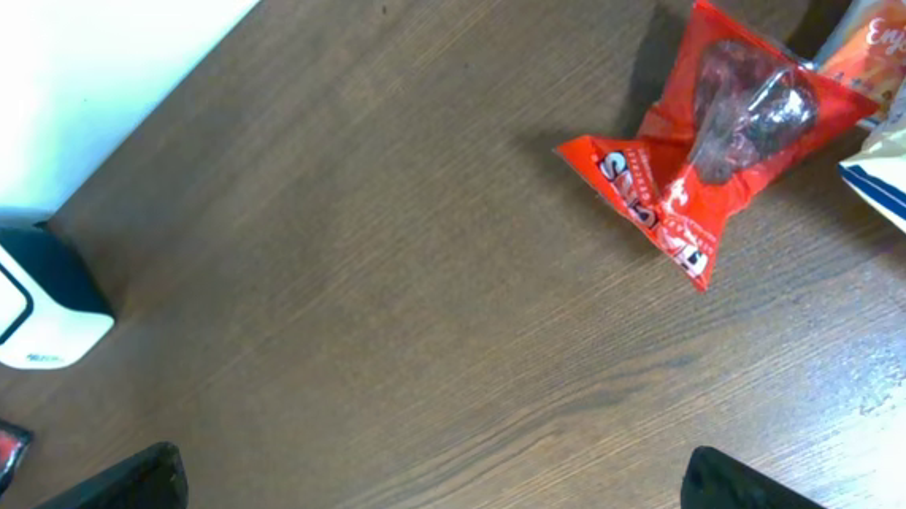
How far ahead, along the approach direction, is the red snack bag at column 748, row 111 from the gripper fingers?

0.222 metres.

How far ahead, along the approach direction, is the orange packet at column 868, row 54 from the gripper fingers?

0.225 metres.

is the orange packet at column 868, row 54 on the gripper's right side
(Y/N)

Y.

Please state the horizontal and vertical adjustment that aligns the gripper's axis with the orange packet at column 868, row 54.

0.229 metres right / 0.069 metres up.

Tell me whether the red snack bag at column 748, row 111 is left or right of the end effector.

Right.

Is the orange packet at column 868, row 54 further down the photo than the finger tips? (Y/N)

N.

